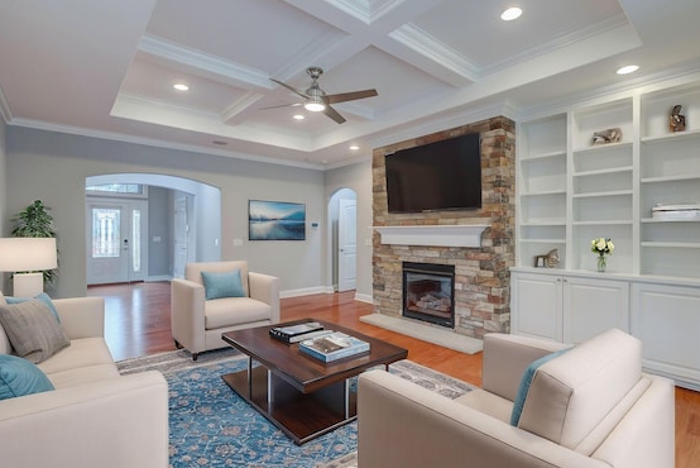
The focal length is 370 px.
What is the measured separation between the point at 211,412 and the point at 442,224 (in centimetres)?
314

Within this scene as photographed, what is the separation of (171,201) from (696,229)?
1029 cm

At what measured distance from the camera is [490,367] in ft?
6.23

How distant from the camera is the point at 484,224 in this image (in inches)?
158

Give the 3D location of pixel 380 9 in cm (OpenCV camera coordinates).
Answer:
(22, -152, 257)

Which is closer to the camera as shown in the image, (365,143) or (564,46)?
(564,46)

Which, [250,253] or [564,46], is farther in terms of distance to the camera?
[250,253]

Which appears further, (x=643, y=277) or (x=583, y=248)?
(x=583, y=248)

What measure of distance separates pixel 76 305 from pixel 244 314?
1.37 m

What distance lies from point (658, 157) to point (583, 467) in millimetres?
3496

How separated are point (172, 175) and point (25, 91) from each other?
216 cm

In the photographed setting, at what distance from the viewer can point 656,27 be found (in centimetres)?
241

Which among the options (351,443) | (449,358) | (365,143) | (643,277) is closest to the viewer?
(351,443)

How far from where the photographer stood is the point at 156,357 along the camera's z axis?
3.66 meters

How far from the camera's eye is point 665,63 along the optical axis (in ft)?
9.63

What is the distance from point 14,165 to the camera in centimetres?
462

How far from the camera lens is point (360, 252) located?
6.72 metres

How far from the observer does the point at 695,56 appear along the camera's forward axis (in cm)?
280

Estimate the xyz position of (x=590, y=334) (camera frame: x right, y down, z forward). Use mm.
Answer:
(2236, 933, 3311)

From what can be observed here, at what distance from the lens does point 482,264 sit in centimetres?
407

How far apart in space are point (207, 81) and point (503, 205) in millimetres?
3389

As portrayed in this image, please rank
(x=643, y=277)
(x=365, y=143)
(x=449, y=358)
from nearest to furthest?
(x=643, y=277), (x=449, y=358), (x=365, y=143)

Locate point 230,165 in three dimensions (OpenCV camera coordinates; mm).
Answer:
(-1955, -1130, 6308)
